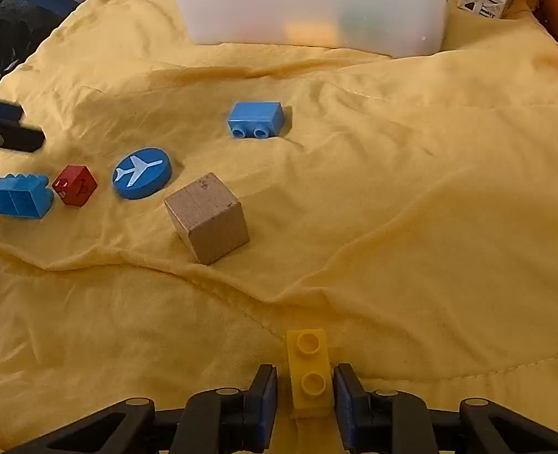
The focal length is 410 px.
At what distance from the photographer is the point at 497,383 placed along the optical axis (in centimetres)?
14.0

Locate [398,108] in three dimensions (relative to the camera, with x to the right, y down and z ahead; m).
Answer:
(0.076, -0.079, 0.254)

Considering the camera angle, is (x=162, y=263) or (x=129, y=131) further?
(x=129, y=131)

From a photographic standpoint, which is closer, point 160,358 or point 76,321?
point 160,358

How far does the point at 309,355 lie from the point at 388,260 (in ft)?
0.226

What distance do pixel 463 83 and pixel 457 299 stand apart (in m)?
0.170

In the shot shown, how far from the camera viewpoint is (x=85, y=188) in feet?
0.836

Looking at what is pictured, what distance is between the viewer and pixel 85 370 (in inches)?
6.92

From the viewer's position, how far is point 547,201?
0.188m

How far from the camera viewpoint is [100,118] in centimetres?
31.1

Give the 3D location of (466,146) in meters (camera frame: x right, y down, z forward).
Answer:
(0.111, -0.051, 0.225)

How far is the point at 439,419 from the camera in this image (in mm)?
82

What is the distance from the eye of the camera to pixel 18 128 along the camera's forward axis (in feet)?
0.750

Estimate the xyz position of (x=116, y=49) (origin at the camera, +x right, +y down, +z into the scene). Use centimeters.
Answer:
(-17.9, -19.8, 39.8)

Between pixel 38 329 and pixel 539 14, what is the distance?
59.4cm

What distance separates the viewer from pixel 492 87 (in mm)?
253

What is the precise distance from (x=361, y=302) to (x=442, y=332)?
3.8cm

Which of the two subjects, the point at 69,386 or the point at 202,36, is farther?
the point at 202,36

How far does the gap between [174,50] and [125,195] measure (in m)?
0.206

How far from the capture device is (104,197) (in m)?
0.255

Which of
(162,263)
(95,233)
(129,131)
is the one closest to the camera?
(162,263)

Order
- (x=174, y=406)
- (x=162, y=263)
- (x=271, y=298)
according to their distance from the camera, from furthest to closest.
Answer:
(x=162, y=263) → (x=271, y=298) → (x=174, y=406)

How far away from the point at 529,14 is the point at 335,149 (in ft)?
1.073
